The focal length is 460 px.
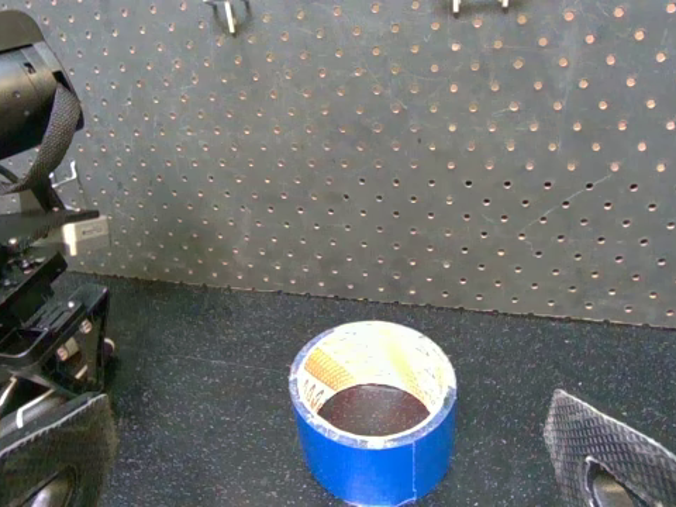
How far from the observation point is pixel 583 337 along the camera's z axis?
33.4 centimetres

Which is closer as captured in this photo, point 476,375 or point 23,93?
point 23,93

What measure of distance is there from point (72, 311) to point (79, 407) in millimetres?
216

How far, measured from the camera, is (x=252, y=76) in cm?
34.5

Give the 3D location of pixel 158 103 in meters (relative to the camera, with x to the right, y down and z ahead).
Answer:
(-0.146, -0.122, 0.372)

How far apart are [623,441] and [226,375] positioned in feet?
0.949

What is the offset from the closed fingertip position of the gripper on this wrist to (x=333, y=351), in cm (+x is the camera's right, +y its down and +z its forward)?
(-0.2, 3.0, 19.1)

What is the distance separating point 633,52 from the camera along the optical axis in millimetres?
280

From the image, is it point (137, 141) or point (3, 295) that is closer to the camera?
point (3, 295)

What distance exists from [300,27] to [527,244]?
225 mm

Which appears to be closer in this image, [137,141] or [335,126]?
[335,126]

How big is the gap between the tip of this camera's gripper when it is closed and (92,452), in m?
0.048

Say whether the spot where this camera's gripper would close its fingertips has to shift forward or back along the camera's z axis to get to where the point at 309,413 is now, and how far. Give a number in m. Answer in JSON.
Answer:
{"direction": "forward", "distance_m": 0.138}

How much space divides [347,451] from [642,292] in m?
0.251

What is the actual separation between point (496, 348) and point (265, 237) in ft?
0.674

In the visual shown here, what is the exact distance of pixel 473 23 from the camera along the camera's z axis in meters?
0.295

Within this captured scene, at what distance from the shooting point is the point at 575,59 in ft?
0.949

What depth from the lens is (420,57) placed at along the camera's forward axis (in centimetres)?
31.1

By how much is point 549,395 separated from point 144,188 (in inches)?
14.21

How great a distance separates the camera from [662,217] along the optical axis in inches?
12.22

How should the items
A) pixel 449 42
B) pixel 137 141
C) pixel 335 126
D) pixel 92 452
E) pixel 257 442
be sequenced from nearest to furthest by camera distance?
pixel 92 452
pixel 257 442
pixel 449 42
pixel 335 126
pixel 137 141

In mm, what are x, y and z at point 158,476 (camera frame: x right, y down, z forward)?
(-104, 129, 263)

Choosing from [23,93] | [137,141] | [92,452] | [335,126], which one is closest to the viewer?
[92,452]

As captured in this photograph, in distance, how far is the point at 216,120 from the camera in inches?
14.42

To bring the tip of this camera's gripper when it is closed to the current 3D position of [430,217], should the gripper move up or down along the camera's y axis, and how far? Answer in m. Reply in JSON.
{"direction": "up", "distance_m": 0.059}

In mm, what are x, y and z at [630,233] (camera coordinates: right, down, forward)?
(202, -14, 319)

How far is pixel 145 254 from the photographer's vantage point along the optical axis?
440 mm
